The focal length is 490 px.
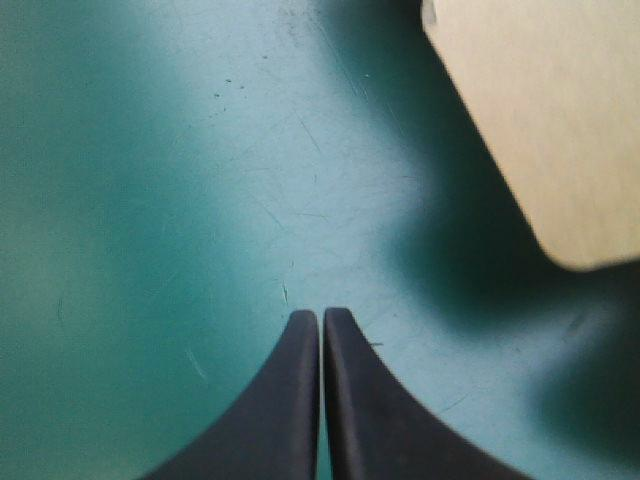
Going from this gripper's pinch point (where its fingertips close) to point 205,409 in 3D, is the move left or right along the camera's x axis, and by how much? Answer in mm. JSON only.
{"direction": "left", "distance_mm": 52}

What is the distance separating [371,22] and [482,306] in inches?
7.93

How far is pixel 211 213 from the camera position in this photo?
0.900 ft

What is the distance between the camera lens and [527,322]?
0.241 m

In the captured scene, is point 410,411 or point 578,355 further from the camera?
point 578,355

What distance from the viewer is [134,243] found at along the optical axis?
0.269 m

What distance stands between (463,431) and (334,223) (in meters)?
0.117

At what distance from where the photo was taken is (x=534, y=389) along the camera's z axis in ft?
0.746

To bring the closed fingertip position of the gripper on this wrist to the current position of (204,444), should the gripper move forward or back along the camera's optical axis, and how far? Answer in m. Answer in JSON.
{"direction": "back", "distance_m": 0.054}

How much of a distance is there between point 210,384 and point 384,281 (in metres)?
0.098

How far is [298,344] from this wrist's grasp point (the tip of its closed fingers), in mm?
25

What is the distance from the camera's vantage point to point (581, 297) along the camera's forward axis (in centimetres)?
24.5

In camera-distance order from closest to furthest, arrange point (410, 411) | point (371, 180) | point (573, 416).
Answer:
point (410, 411) < point (573, 416) < point (371, 180)

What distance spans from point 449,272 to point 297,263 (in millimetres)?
78

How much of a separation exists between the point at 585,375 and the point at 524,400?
0.031 meters

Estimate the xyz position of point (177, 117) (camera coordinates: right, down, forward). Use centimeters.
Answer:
(-8.5, -6.0, 30.6)

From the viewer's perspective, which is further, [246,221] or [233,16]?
[233,16]

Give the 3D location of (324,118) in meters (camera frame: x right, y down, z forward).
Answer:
(0.005, -0.059, 0.300)

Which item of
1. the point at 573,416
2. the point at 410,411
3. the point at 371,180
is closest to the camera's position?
the point at 410,411

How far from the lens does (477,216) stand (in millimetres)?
267

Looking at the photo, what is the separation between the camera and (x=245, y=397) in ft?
0.262

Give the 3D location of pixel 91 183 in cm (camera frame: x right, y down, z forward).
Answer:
(-12.9, -1.8, 28.7)

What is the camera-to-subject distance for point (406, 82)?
31.1cm

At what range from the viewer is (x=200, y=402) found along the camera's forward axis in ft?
0.755

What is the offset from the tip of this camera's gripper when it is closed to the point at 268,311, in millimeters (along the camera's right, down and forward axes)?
(-25, 17, 128)

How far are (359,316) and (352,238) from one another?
42 millimetres
